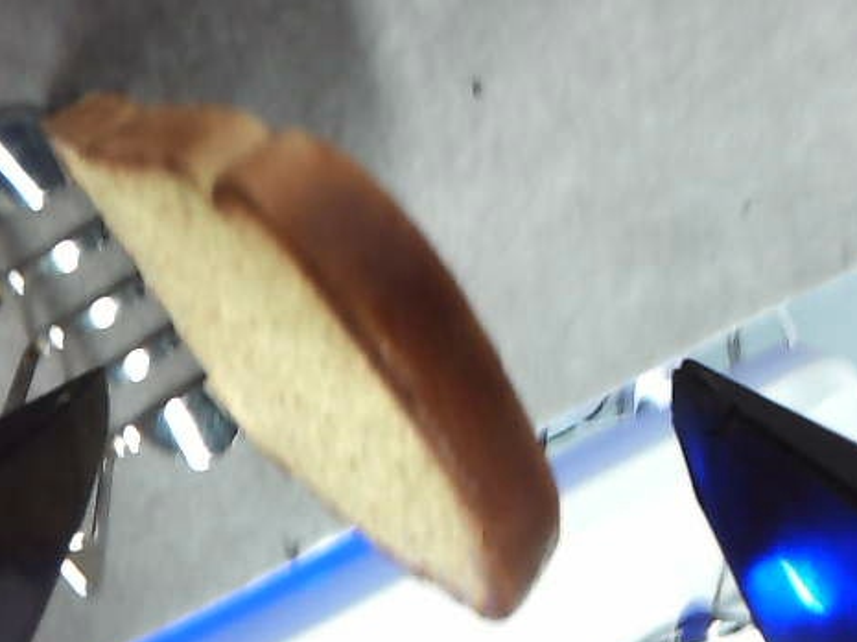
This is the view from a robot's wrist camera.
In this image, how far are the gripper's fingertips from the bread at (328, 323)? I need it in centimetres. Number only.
1.6
